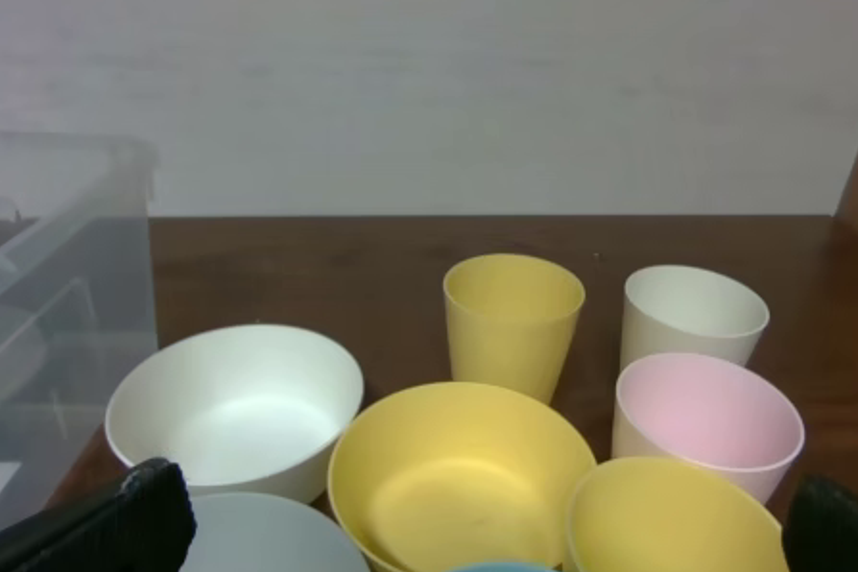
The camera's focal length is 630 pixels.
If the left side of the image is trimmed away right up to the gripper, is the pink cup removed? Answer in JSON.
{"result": "no"}
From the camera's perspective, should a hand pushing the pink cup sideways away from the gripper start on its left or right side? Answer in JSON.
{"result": "left"}
